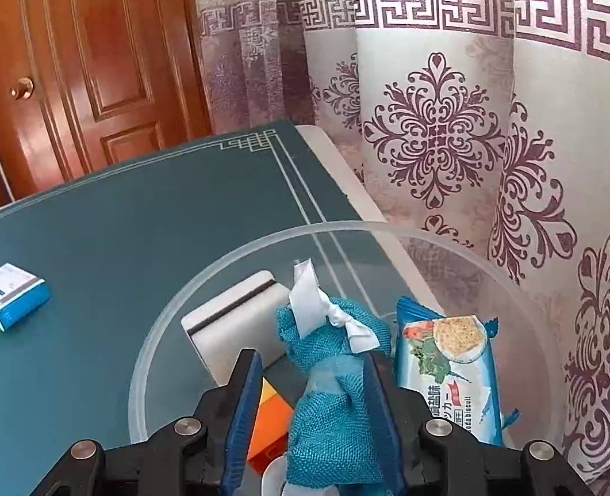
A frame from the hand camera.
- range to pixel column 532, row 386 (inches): 6
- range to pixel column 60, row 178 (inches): 37
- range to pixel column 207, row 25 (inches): 19
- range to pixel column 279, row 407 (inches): 6
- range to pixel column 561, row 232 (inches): 6
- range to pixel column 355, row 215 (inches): 13
